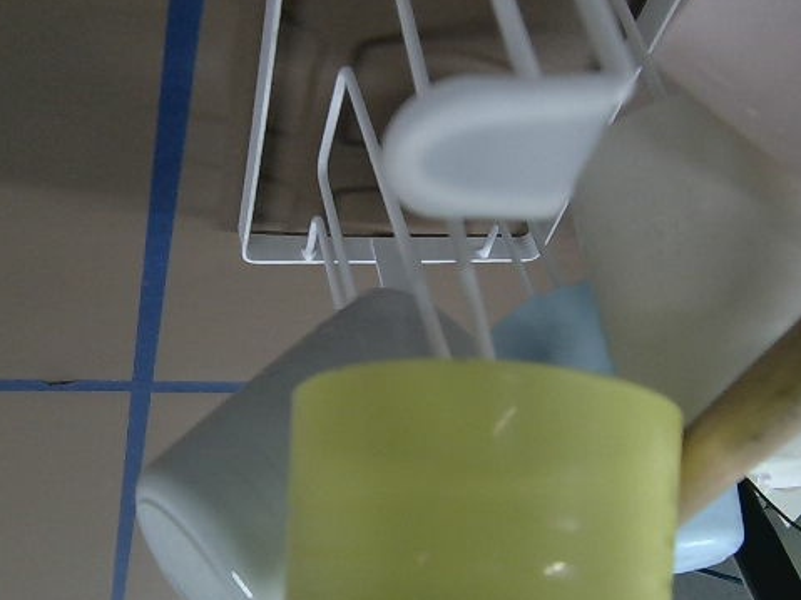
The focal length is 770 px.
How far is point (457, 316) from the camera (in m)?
0.388
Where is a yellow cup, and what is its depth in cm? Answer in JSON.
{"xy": [484, 505], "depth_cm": 10.0}
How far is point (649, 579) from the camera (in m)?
0.109
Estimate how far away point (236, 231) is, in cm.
31.1
